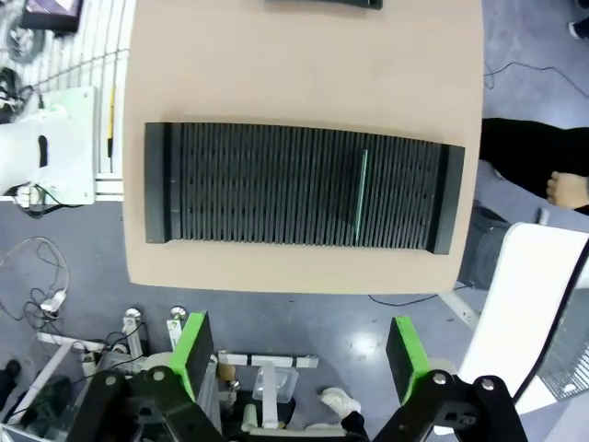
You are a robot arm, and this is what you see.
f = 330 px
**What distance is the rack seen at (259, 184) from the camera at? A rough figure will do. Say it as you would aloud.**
Forty-eight centimetres

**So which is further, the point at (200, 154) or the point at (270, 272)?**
The point at (270, 272)

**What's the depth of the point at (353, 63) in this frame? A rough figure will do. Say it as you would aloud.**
Forty-six centimetres

